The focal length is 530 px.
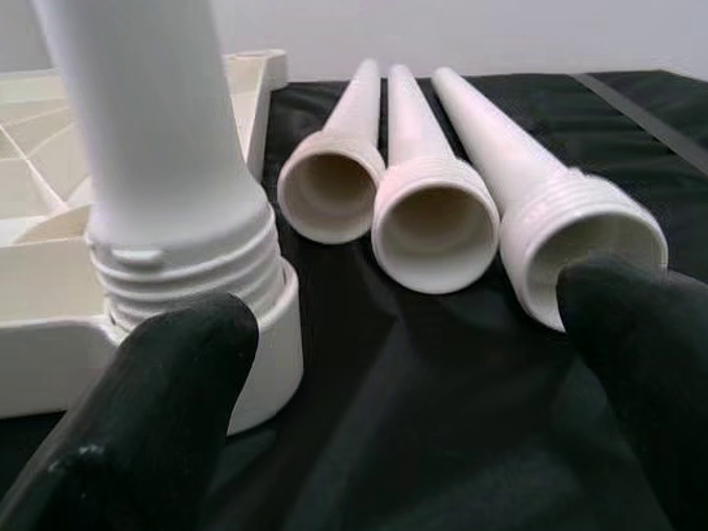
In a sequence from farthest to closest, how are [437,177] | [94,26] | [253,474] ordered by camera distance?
[437,177] → [253,474] → [94,26]

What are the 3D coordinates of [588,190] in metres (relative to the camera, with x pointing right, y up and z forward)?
(0.086, 0.027, 0.190)

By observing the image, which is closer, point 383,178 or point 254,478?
point 254,478

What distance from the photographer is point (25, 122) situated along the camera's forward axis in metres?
0.374

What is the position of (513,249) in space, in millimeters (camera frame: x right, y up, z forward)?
(60, 6, 198)

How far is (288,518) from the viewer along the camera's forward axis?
0.133m

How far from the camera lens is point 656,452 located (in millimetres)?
71

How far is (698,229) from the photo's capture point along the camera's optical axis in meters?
0.279

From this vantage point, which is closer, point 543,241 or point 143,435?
point 143,435

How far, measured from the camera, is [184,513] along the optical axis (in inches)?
2.79

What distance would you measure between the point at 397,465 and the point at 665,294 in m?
0.096

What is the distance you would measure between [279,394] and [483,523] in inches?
2.77

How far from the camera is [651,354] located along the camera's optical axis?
0.233ft

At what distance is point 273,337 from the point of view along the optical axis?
0.506 ft

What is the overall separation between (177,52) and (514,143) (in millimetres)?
202

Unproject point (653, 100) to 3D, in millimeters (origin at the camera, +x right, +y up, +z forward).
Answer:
(291, 160, 499)

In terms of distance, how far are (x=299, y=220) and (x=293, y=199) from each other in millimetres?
11

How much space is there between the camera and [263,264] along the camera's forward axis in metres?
0.146

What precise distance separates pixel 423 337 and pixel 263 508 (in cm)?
8.8

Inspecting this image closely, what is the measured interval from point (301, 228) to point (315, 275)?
35 millimetres

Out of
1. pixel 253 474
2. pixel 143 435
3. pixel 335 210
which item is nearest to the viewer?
pixel 143 435

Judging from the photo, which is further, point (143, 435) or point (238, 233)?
point (238, 233)

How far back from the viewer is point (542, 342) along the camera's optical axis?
0.194 m
